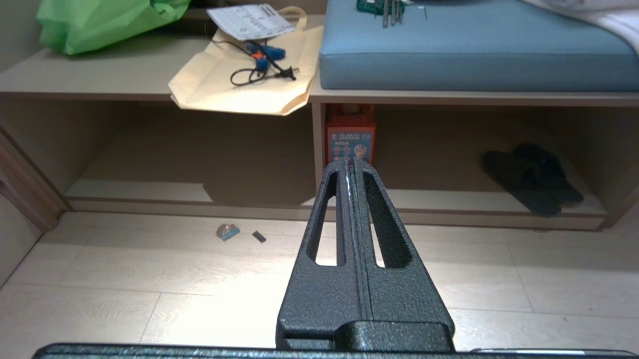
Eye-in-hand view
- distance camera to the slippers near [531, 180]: 93.5 cm
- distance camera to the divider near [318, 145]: 78.5 cm
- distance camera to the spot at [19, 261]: 91.2 cm
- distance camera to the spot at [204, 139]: 115.1 cm
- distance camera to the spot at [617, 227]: 93.7 cm
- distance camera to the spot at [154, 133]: 118.3 cm
